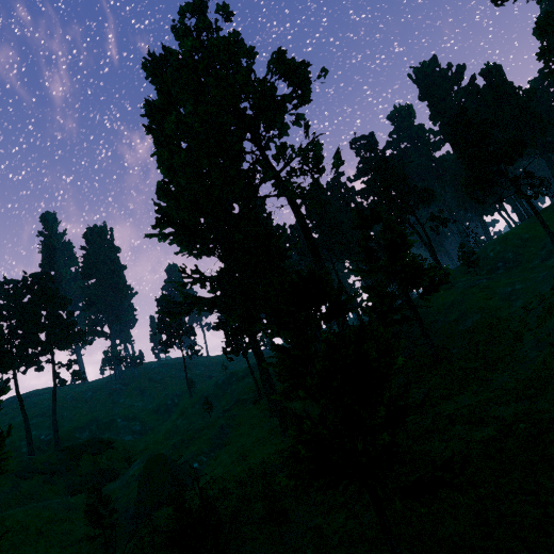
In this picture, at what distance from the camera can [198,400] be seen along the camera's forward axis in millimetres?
70312

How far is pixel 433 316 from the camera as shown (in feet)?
139

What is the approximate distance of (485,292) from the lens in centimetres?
3991

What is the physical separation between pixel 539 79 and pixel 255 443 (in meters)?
97.1

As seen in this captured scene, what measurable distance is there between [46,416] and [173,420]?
33.2m

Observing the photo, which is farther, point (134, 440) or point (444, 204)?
point (444, 204)

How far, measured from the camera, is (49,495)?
4530cm

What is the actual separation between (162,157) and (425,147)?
59.2m

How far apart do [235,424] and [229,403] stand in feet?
52.1

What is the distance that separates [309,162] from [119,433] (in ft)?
206

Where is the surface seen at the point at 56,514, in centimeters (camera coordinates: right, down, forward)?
(-2539, 2730, 3693)

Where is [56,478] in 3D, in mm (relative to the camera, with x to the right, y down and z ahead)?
(-33509, 30688, 49005)

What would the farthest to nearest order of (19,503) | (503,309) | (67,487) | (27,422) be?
1. (27,422)
2. (67,487)
3. (19,503)
4. (503,309)

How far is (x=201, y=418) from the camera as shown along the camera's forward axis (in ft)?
211

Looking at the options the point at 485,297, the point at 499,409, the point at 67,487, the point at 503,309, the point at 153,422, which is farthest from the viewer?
the point at 153,422

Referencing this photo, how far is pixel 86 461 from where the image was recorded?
53.5m

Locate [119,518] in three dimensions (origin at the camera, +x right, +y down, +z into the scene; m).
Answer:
(-16.88, 25.86, 34.61)

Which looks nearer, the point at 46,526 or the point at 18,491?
the point at 46,526

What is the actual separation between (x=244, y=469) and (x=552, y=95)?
97410 mm

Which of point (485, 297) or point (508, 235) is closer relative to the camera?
point (485, 297)

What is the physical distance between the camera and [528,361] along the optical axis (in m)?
24.0

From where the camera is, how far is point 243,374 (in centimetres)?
7357

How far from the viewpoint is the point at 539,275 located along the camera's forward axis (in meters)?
37.5
